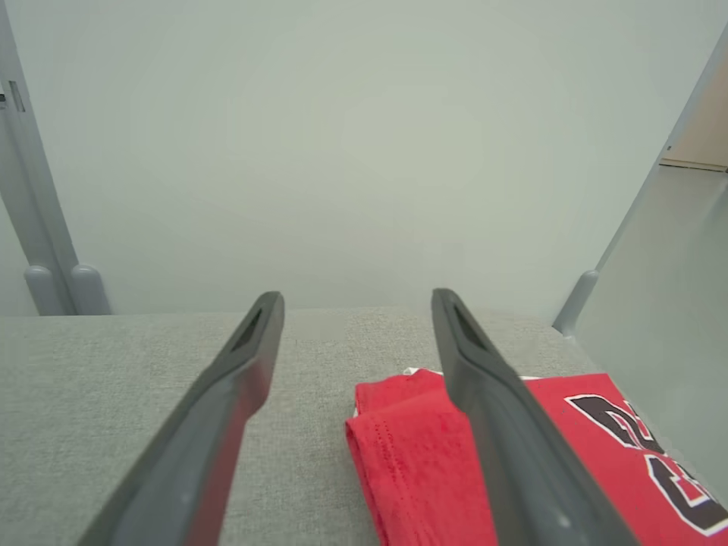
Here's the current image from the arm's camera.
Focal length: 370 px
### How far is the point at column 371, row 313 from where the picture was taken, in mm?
374 millimeters

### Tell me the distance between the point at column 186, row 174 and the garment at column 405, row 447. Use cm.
47.8 centimeters

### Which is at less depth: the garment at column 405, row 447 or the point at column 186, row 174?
the garment at column 405, row 447

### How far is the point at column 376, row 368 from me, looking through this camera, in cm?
30.4 centimeters

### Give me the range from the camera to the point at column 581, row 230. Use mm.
722 millimeters

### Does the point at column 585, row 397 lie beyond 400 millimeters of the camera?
no

